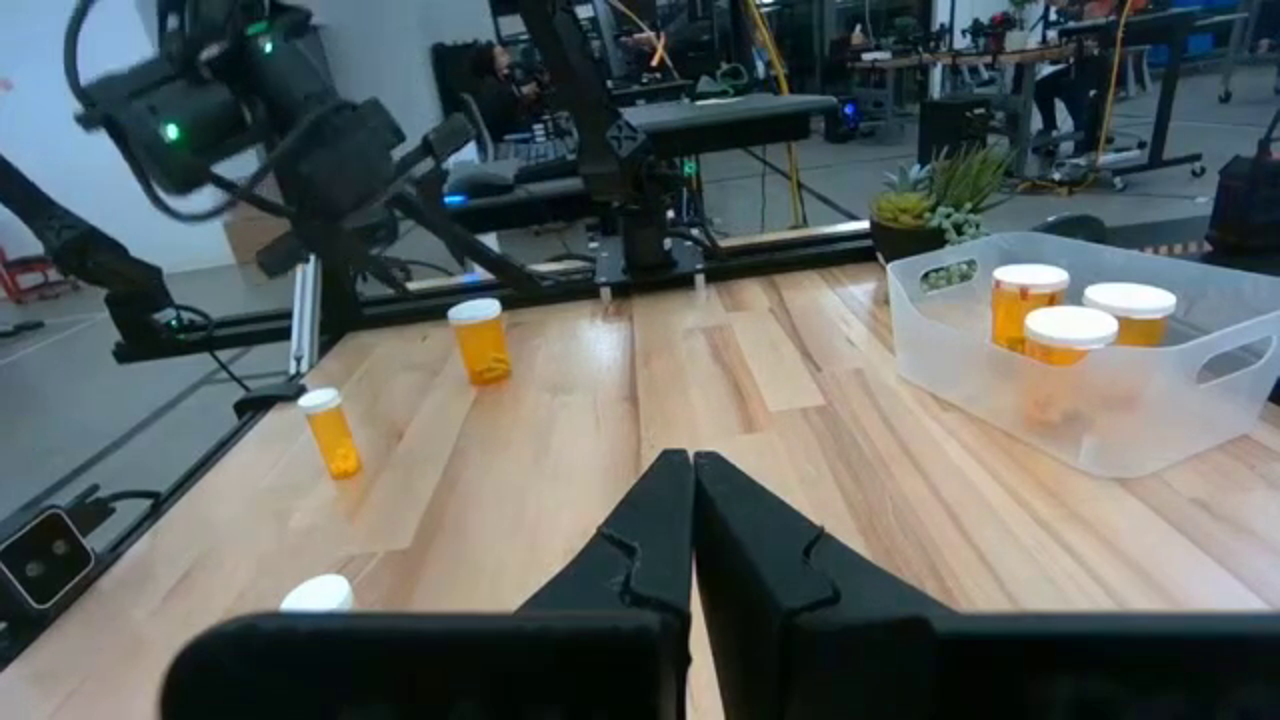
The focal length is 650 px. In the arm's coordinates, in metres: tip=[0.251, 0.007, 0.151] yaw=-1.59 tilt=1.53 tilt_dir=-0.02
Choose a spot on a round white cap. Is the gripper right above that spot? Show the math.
Round white cap: pixel (317, 589)
Where the gripper would land: below the picture
Error right in the picture ≈ -0.155 m
Error up in the picture ≈ 0.114 m
Picture right, in the arm's axes = (cos(yaw), sin(yaw)) = (cos(-1.59), sin(-1.59)) = (-0.019, -1.000)
Picture up, in the arm's axes = (-sin(yaw), cos(yaw)) = (1.000, -0.019)
Move = error right * picture right + error up * picture up = -0.155 * (-0.019, -1.000) + 0.114 * (1.000, -0.019) = (0.117, 0.153) m
Goal = tip + move = (0.251, 0.007) + (0.117, 0.153) = (0.368, 0.160) m
Length of the move = sqrt(0.117^2 + 0.153^2) = 0.193 m
Lined up (within 0.02 m)? 0.193 >= 0.02, so no
